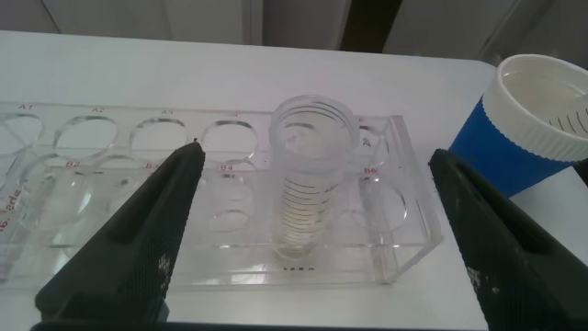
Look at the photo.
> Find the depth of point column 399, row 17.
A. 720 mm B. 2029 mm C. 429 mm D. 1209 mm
D
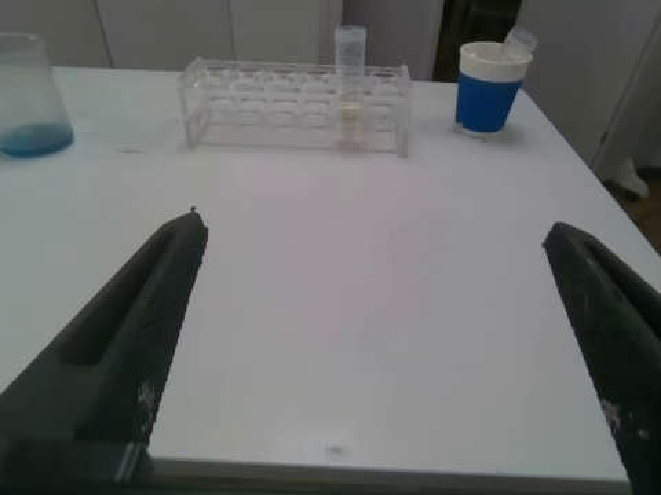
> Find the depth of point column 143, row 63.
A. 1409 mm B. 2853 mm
A
